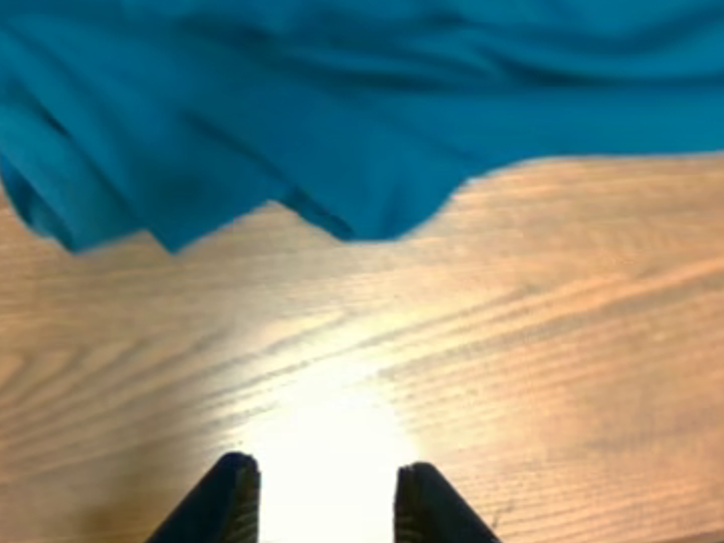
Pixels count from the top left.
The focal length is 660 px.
- How far above or below the gripper's pointing line does the blue cloth at (310, 51) sit in the in-hand camera? Give it in m. Round it. Use signs: + is up.
= 0.02
- Is the gripper going to be short of the blue cloth at (310, 51) even after moving 0.6 m in the direction it points? (Y/N)
= N
- How far is the blue cloth at (310, 51) displaced sideways from the gripper fingers? Give it in m. Round it. Use signs: + is left.
= 0.01
